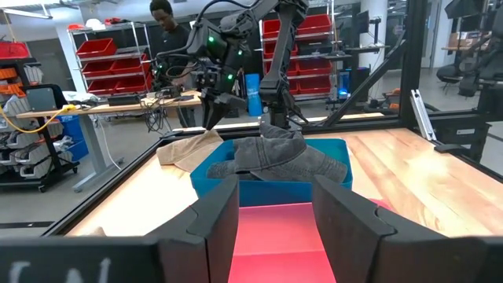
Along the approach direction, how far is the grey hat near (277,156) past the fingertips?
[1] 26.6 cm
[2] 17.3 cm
[1] 26.6 cm
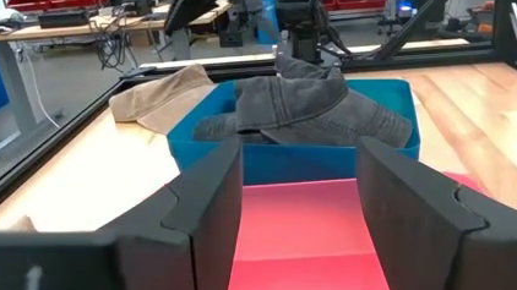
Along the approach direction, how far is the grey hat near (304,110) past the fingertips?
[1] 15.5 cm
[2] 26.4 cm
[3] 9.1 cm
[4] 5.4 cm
[2] 26.4 cm
